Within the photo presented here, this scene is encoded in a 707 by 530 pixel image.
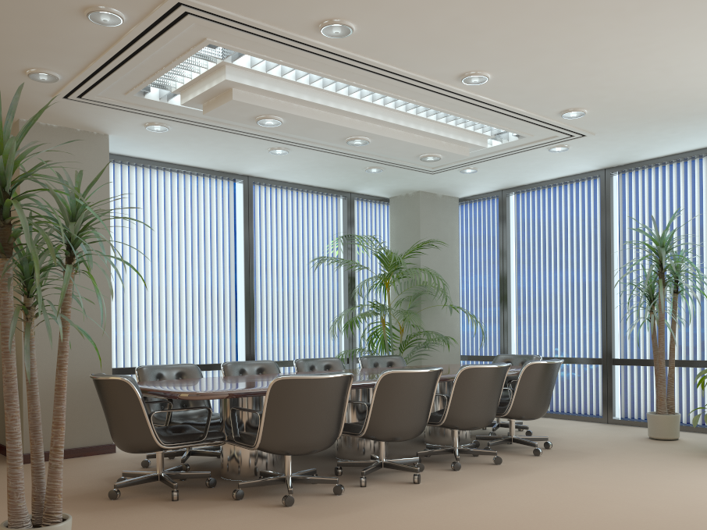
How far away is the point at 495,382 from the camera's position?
553 cm

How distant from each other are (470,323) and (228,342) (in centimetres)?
358

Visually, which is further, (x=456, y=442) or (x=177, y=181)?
(x=177, y=181)

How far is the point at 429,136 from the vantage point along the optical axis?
6.57 metres

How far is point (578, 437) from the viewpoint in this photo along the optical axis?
701 cm

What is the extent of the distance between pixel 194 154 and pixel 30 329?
503 centimetres

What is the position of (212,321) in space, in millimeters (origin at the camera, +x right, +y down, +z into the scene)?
(-1676, 670, 8186)

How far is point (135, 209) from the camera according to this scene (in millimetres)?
7677

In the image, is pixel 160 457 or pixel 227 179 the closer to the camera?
pixel 160 457

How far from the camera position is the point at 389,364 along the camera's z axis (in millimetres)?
7856

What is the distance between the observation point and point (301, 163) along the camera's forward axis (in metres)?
7.94

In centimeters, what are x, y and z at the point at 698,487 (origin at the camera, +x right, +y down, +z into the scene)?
(244, 156, 469)

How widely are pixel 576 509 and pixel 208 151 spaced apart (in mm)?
5119

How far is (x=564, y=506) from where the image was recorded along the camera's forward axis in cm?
423

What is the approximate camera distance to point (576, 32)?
181 inches

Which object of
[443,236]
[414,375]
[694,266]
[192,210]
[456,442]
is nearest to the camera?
[414,375]

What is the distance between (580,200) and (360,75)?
4395 millimetres

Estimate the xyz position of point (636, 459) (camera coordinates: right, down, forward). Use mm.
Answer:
(2440, 1670, 5763)

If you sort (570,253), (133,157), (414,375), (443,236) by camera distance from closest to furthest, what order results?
(414,375) → (133,157) → (570,253) → (443,236)

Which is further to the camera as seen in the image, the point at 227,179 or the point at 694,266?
the point at 227,179

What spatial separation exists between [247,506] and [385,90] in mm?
3346

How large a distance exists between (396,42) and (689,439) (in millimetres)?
4912

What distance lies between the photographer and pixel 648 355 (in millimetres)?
7818
